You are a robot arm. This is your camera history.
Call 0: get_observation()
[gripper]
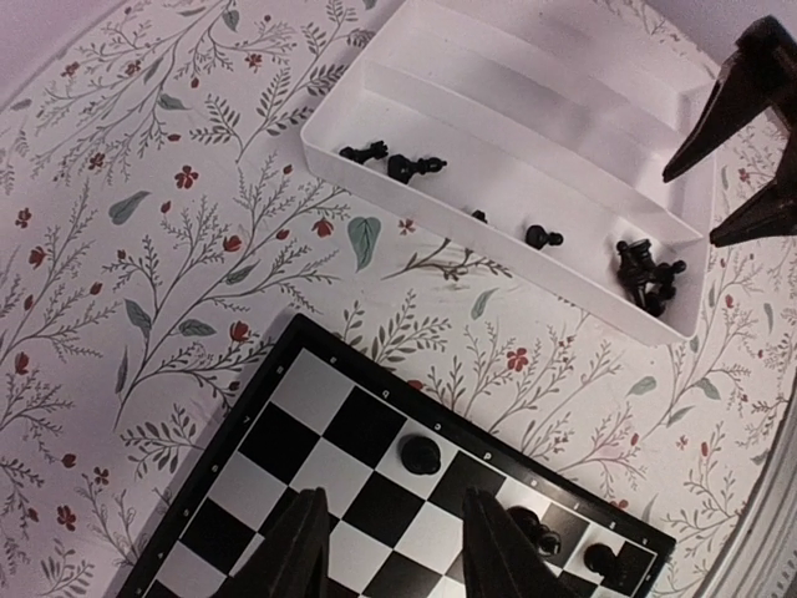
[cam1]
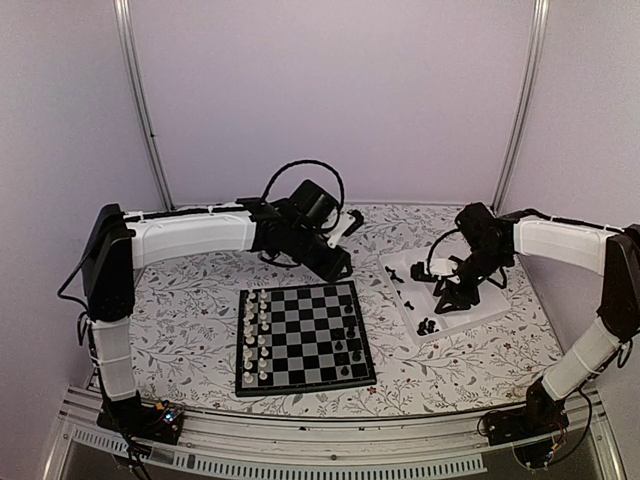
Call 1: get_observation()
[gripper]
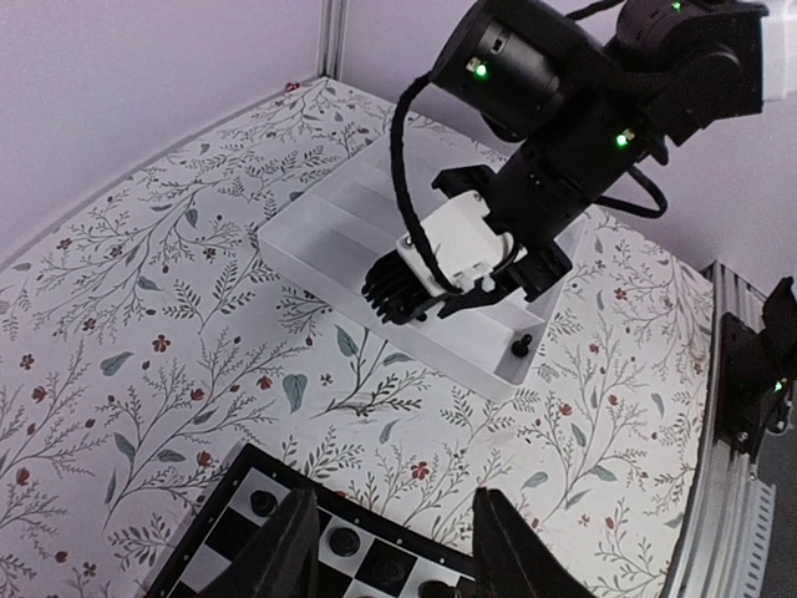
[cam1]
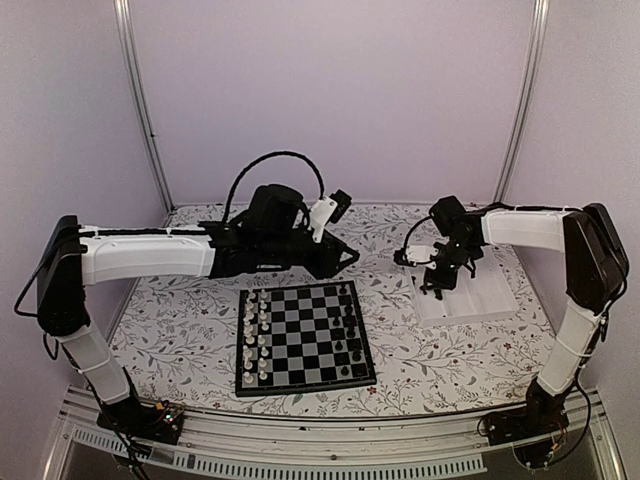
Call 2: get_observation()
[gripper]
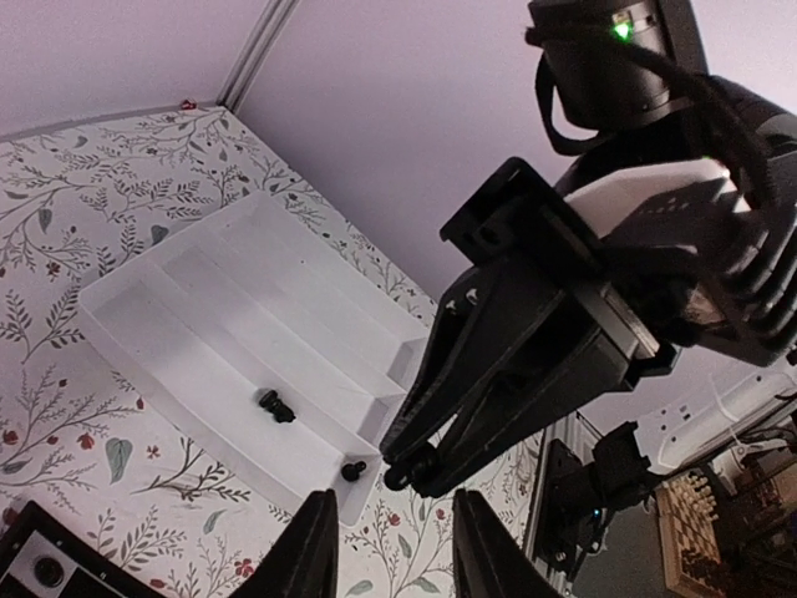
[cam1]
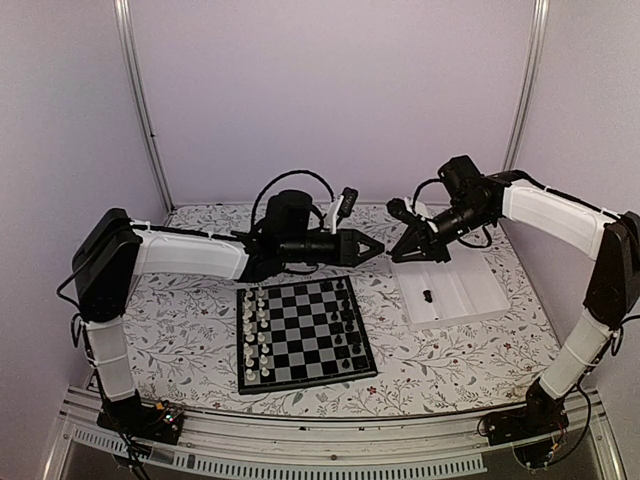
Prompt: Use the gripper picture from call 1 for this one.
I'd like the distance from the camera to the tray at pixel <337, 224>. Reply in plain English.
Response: Its depth is about 16.9 inches.

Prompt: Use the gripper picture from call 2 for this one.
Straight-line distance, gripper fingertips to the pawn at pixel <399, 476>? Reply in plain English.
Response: Around 1.4 inches, I'd say.

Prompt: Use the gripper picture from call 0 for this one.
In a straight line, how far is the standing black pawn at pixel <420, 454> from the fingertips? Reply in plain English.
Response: Looks like 4.5 inches.

